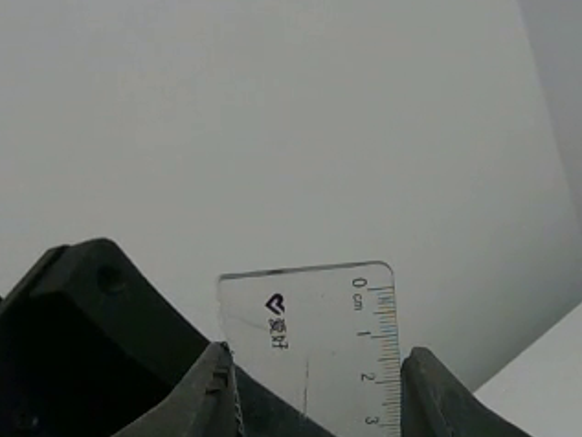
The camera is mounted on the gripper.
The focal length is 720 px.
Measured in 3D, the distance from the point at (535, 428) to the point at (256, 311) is 60.3 cm.
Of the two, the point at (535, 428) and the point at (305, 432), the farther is the point at (535, 428).
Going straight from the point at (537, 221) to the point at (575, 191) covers 6.4 cm.
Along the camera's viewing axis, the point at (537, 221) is 87.3 cm out.
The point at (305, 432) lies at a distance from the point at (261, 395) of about 1.1 cm.
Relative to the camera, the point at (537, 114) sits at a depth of 84.8 cm.
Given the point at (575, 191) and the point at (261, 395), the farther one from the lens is the point at (575, 191).
